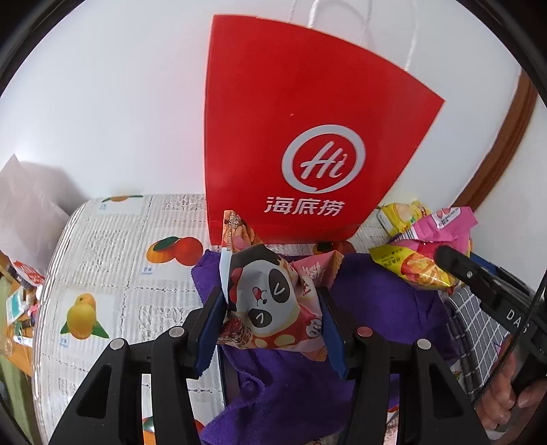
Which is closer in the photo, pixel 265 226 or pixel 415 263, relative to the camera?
pixel 415 263

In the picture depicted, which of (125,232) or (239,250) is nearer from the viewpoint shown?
(239,250)

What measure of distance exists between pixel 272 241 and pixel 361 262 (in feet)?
0.436

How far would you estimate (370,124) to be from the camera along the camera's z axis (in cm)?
15.4

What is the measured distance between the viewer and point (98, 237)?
24.9 centimetres

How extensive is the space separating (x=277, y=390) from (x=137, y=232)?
283 millimetres

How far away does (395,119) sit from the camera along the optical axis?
0.488ft

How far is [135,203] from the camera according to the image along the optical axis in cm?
30.5

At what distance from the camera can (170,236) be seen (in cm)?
28.3

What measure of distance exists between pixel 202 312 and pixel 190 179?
0.288 metres

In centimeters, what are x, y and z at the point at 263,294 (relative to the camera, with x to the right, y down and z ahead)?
(-0.3, 2.6, 9.4)

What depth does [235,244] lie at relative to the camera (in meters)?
0.102

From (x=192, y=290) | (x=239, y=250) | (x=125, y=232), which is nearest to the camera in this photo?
(x=239, y=250)

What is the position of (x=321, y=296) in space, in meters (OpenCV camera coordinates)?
(0.026, 0.030, 0.103)

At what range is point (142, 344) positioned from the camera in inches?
2.68

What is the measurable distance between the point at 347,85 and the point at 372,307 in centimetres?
27.2

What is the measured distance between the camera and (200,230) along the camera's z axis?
302 millimetres

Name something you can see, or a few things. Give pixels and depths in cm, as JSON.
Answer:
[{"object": "fruit-print tablecloth", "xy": [120, 274], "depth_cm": 22.6}, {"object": "purple cloth", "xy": [369, 301], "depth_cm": 26.9}, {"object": "red paper bag", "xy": [301, 137], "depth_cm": 16.3}, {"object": "panda-print snack packet", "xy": [270, 301], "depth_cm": 9.3}]
